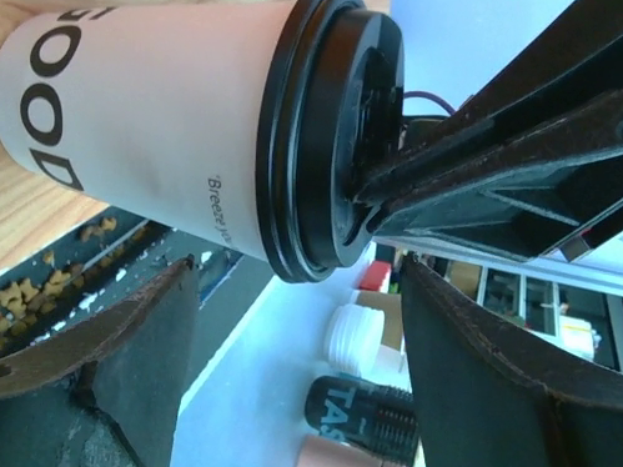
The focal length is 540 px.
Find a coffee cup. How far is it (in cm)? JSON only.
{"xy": [207, 114], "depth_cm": 13.9}
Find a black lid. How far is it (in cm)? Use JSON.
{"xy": [328, 122], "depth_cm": 13.3}
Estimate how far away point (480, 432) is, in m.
0.08
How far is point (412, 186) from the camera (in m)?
0.17
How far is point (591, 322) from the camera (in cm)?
445.7
